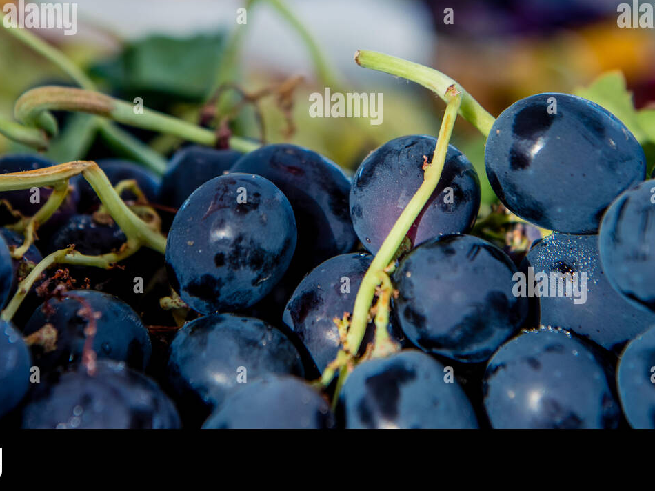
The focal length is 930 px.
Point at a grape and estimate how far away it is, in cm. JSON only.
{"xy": [560, 161], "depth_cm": 12.0}
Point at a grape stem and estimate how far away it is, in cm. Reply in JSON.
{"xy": [394, 248], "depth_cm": 11.9}
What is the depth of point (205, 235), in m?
0.124
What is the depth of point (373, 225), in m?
0.126
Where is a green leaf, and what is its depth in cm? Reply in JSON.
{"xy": [164, 69], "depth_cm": 20.4}
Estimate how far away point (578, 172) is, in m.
0.120
